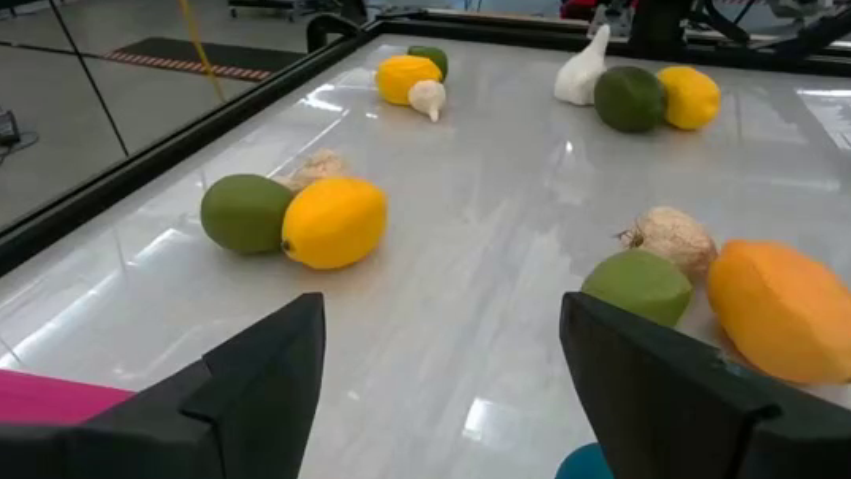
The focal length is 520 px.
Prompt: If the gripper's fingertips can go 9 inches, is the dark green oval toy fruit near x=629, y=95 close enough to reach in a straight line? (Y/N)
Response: N

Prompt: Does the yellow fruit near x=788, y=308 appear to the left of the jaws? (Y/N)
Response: N

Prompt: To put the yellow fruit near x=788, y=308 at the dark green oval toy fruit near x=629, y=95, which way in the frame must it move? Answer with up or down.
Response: Up

